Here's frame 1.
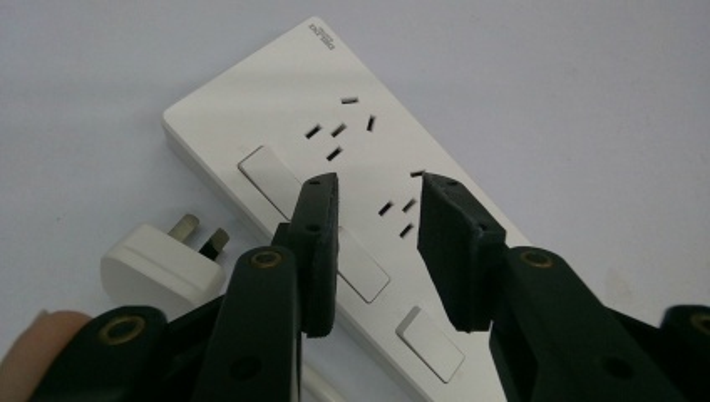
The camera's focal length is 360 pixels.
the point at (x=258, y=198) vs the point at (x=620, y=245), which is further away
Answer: The point at (x=620, y=245).
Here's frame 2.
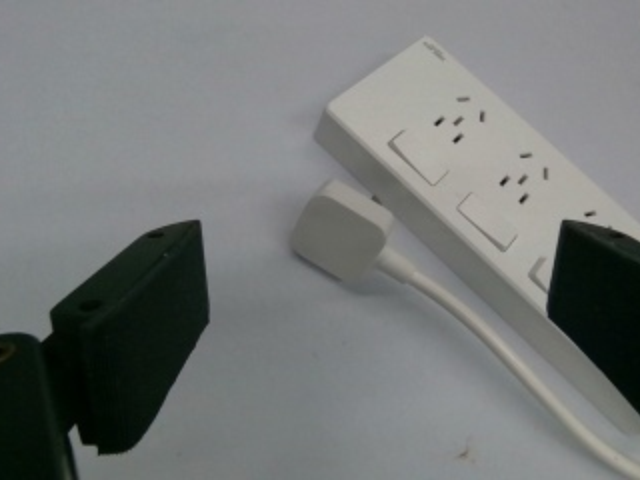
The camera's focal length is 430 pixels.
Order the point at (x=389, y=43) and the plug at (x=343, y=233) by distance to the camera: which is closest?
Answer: The plug at (x=343, y=233).
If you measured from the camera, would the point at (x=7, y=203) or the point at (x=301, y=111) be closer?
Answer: The point at (x=7, y=203).
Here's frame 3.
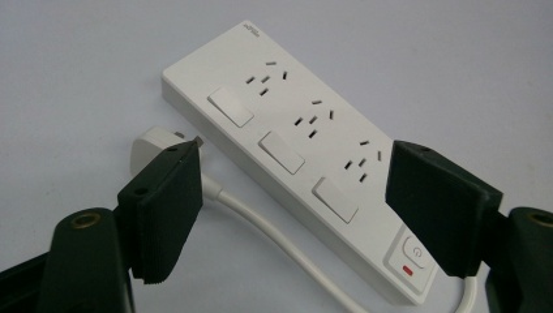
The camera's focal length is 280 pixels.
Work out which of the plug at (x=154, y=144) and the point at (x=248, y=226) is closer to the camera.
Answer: The plug at (x=154, y=144).
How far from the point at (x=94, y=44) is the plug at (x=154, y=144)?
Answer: Approx. 11.6 cm.
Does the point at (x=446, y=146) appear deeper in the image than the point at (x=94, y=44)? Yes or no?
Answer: Yes.
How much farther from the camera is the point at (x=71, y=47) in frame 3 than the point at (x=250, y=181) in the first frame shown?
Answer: 5.9 cm.
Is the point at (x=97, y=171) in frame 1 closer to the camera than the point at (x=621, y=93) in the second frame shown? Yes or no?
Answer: Yes.
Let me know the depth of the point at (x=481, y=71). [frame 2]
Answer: Approx. 26.9 cm.
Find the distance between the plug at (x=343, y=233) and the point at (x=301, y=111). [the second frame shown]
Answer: Approx. 8.6 cm.
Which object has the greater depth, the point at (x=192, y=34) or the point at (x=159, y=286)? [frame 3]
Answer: The point at (x=192, y=34).
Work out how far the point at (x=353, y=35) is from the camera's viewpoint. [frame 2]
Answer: Approx. 25.8 cm.
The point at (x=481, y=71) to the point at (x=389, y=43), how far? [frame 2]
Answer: Approx. 6.2 cm.
